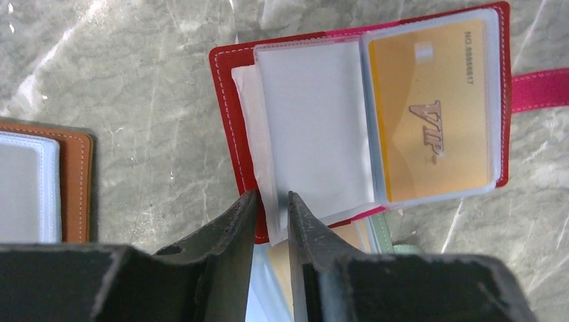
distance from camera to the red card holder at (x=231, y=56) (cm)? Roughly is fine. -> The red card holder at (x=231, y=56) sits about 15 cm away.
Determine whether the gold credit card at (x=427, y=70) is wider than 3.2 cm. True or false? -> true
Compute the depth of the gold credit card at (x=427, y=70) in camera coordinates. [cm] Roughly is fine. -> Roughly 14 cm.
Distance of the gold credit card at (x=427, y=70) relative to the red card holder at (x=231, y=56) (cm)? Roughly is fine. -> About 10 cm, straight-line.
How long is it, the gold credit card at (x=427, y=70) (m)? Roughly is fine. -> Estimated 0.09 m.
